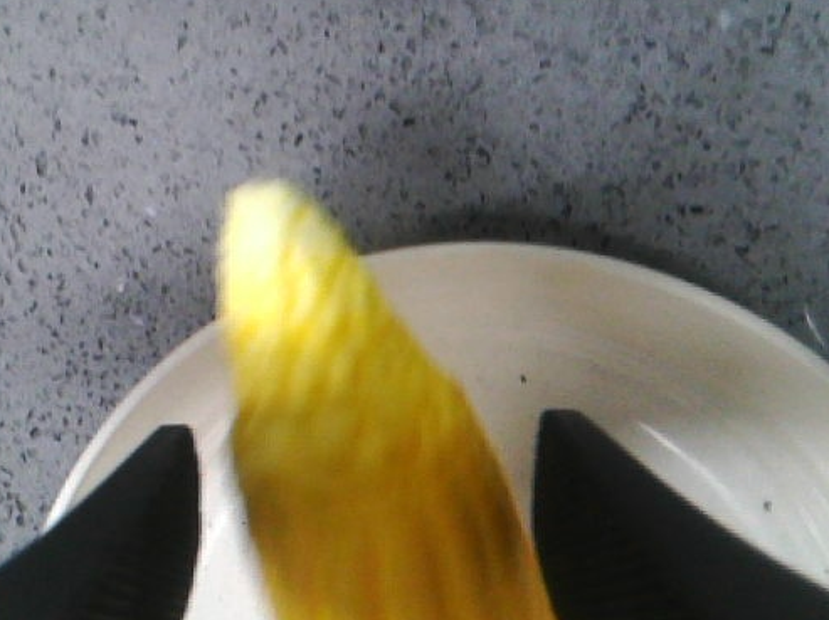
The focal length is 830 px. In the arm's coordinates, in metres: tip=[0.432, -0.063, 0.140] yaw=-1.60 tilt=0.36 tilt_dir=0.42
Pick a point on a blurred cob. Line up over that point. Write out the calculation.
Blurred cob: at (370, 484)
Going straight down, the gripper lands at: (368, 467)
Gap right in the picture ≈ 0.002 m
Gap up in the picture ≈ 0.003 m
Picture right, in the arm's axes = (cos(yaw), sin(yaw)) = (cos(-1.60), sin(-1.60)) = (-0.029, -1.000)
Picture up, in the arm's axes = (-sin(yaw), cos(yaw)) = (1.000, -0.029)
Move = gap right * picture right + gap up * picture up = 0.002 * (-0.029, -1.000) + 0.003 * (1.000, -0.029) = (0.003, -0.002) m
New position = tip + move = (0.432, -0.063) + (0.003, -0.002) = (0.435, -0.065) m
Length of the move = sqrt(0.003^2 + (-0.002)^2) = 0.004 m
Lined up before moving (within 0.02 m)? 0.004 < 0.02, so yes
